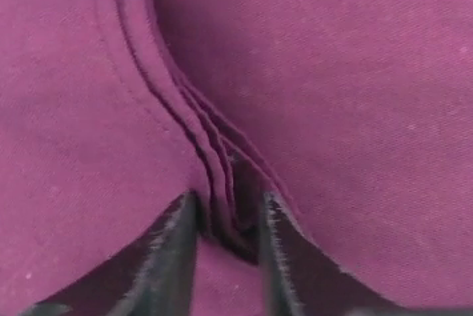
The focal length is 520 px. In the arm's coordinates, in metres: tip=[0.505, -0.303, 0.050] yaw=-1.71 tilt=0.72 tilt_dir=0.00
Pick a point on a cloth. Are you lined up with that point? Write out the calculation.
Cloth: at (105, 2)
Where the gripper would land if it went straight down: (229, 198)
Error right in the image ≈ -0.033 m
Error up in the image ≈ 0.054 m
Image right, in the arm's axes = (cos(yaw), sin(yaw)) = (cos(-1.71), sin(-1.71)) = (-0.139, -0.990)
Image up, in the arm's axes = (-sin(yaw), cos(yaw)) = (0.990, -0.139)
Move = error right × image right + error up × image up = -0.033 × (-0.139, -0.990) + 0.054 × (0.990, -0.139) = (0.058, 0.025) m
Target = tip + move = (0.505, -0.303) + (0.058, 0.025) = (0.563, -0.278) m
Length of the move = √(0.058² + 0.025²) = 0.063 m
Lined up (within 0.02 m)? 0.063 ≥ 0.02, so no
